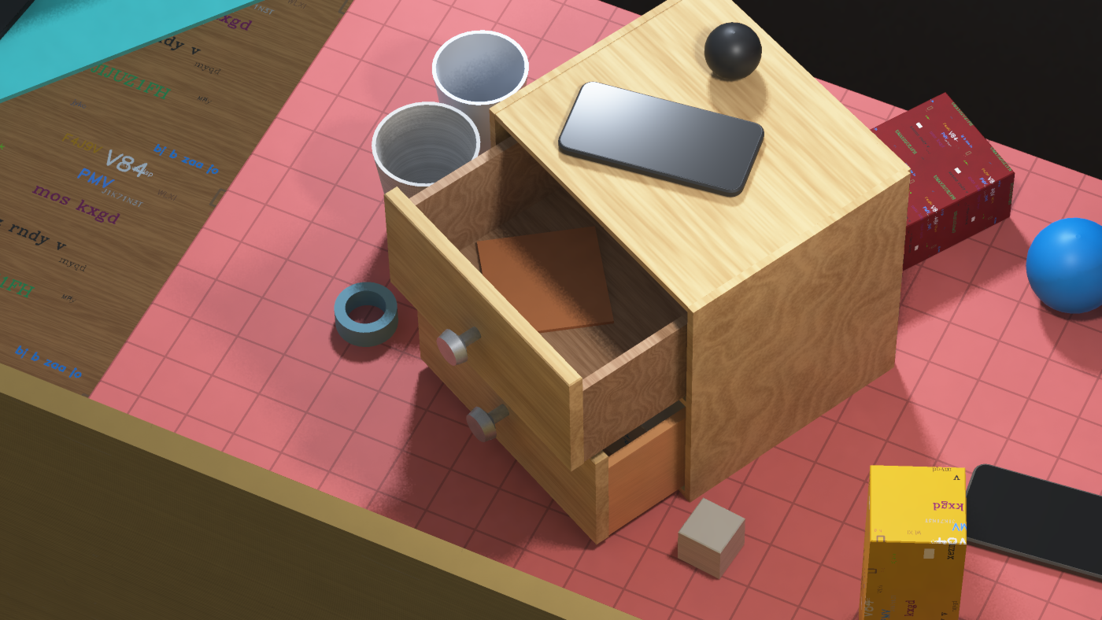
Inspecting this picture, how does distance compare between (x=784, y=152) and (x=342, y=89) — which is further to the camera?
(x=342, y=89)

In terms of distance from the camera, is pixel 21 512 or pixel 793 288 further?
pixel 793 288

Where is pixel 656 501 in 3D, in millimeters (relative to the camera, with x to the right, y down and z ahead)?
(79, 145, 3237)

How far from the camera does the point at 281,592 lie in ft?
9.126

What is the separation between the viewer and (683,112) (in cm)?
315.2

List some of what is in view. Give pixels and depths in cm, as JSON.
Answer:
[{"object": "box", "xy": [914, 544], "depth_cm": 299.3}, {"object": "ball", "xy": [1067, 265], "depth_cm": 329.2}]

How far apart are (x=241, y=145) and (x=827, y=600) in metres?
1.550

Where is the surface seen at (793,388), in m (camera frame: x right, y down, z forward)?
(0.183, 0.059, 3.233)

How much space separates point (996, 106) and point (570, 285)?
0.704 meters

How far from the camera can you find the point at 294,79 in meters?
4.646

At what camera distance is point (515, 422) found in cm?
322.2

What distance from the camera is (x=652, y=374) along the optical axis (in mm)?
3099

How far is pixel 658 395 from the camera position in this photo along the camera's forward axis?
312.7 centimetres

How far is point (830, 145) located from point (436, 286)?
1.006 ft

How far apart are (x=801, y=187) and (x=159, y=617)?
583 millimetres

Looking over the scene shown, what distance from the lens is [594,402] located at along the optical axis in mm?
3072

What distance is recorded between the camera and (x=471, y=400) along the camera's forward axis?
3277 mm
